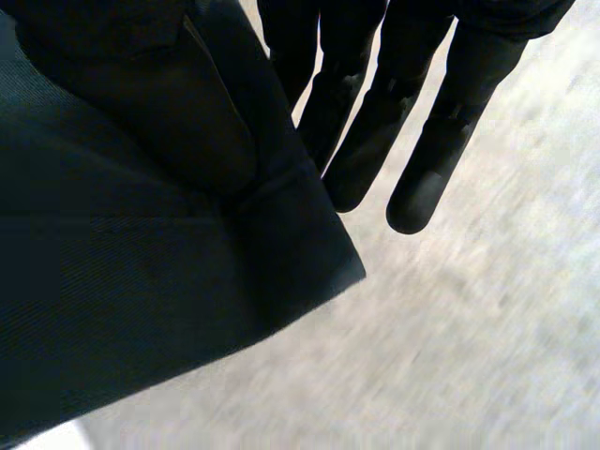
In three-dimensional space, how far apart are the spot at pixel <112, 407> and the spot at pixel <277, 364>? (Unit: centimeters)
26.0

Guess how far the spot at pixel <559, 81> is from the lens. (Unit: centimeters)
61.6

How far does the spot at pixel <574, 26> lie from the point of view of this shot? (Unit: centimeters)
64.1

How far away does the spot at pixel <277, 364> sit from the point where this was shot? (Unit: centimeters)
54.3

